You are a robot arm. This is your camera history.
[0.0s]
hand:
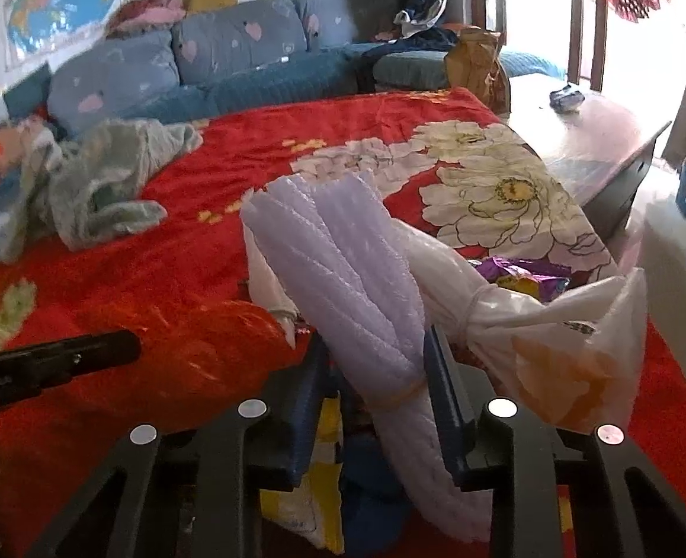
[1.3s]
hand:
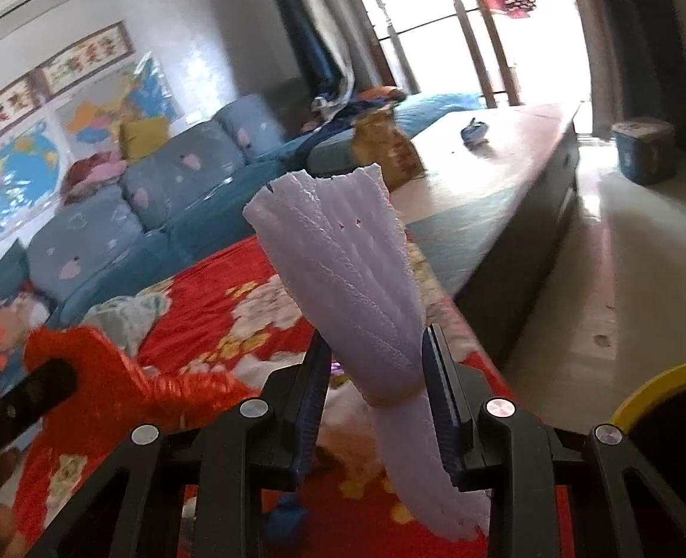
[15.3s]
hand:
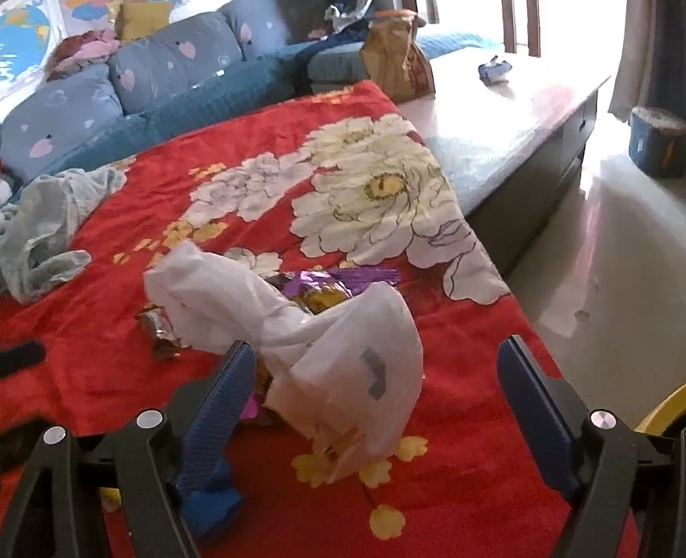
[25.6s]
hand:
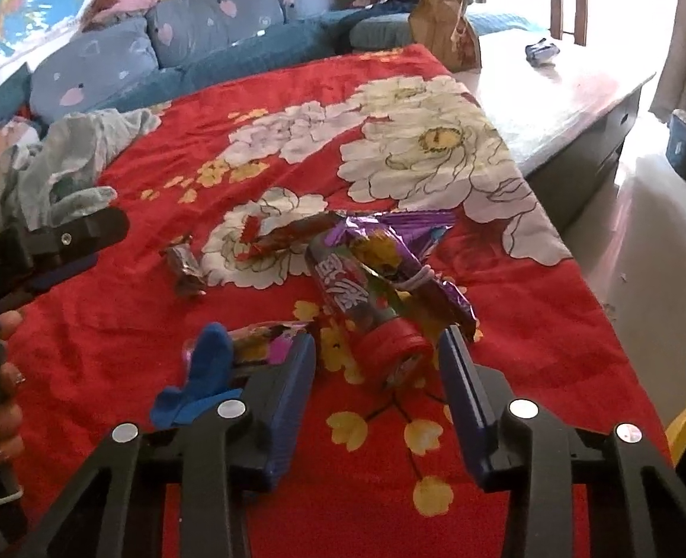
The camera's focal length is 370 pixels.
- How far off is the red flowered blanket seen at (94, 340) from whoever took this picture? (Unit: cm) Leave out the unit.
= 22.3
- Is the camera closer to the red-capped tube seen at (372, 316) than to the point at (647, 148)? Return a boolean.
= true
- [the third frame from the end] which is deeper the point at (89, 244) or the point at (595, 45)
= point at (89, 244)
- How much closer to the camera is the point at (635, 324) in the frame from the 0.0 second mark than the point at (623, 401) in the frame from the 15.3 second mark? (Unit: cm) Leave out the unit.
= 52.8
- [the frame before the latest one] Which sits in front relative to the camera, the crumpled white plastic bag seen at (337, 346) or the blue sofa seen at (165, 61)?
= crumpled white plastic bag
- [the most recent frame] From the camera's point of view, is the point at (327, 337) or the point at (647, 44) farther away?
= point at (647, 44)
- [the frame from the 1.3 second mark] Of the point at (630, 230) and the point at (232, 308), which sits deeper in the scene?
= point at (630, 230)
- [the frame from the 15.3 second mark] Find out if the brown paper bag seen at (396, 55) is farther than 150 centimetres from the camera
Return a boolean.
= false
